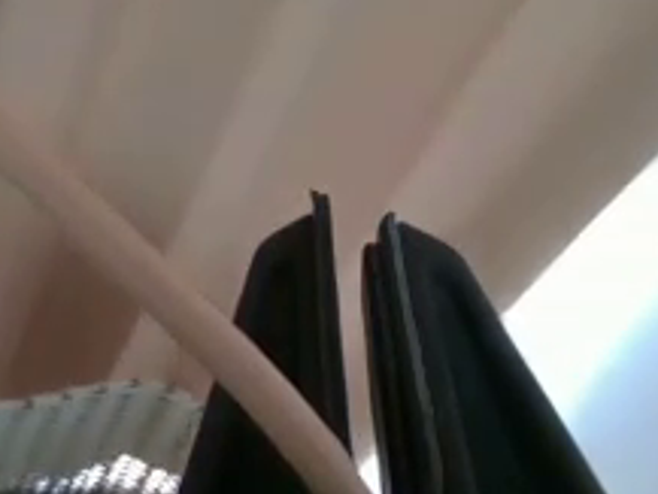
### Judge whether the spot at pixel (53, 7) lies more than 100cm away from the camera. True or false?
False

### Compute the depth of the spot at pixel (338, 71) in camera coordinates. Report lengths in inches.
30.4

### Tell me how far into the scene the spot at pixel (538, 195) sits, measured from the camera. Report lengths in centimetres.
89.2

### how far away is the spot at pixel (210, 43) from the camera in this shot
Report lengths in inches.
28.2

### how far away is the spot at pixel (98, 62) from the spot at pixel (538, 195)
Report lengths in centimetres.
40.8

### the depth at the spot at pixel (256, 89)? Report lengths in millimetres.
766

